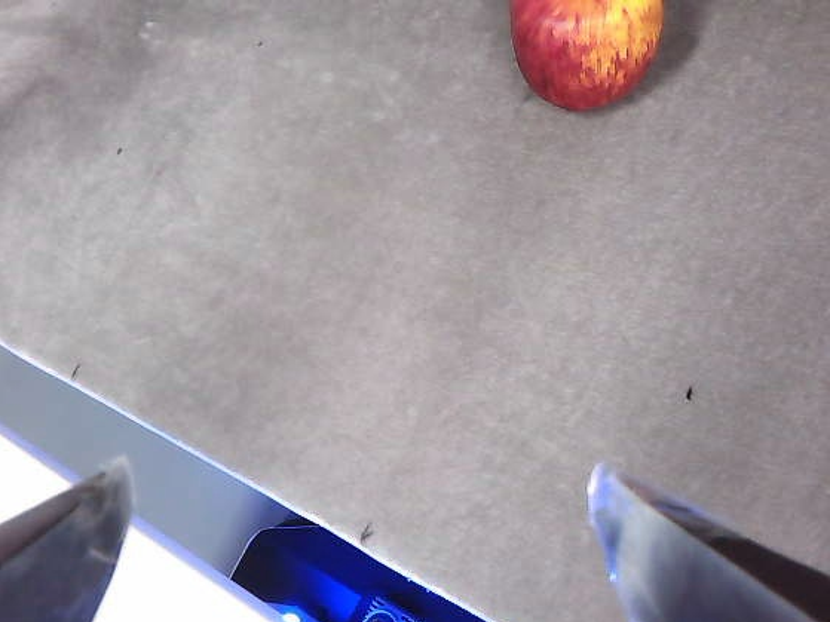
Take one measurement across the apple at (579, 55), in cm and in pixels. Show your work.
Real size ≈ 6.5 cm
Endpoints: (515, 55), (655, 55)
Size in the image = 655 - 515 = 140 px
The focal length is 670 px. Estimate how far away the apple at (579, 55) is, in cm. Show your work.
Depth = focal length · real size / size in the image = 670 · 6.5 / 140 = 31.1 cm
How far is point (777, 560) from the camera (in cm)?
9.6
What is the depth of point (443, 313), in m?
0.352
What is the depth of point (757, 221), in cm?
31.1
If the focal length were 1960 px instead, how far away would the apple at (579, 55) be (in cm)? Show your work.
Depth = focal length · real size / size in the image = 1960 · 6.5 / 140 = 91.0 cm
